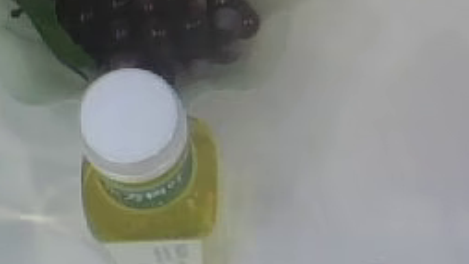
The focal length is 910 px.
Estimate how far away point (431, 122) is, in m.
0.540
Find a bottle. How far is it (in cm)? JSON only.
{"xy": [150, 157], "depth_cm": 32.9}
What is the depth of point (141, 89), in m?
0.336
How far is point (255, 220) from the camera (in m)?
0.524
